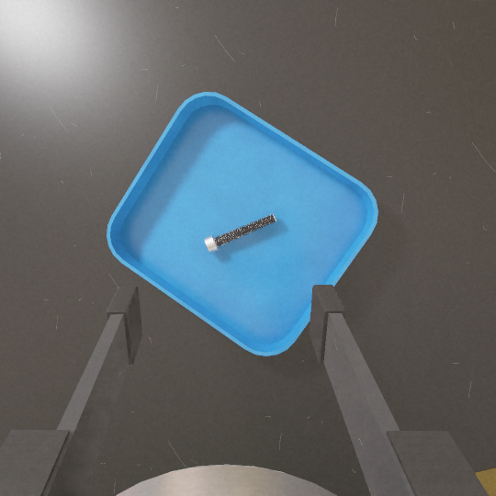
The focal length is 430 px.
From the hand camera's perspective, the surface at (455, 168) is offset from the gripper centerline by 2 centimeters up.
Getting the fingertips onto the surface at (276, 4) requires moving 4 centimeters to the right, 15 centimeters up and 27 centimeters forward.
The distance from the fingertips to the tray at (228, 191) is 21 centimeters.
The bolt at (236, 233) is located 19 centimeters from the end effector's fingertips.
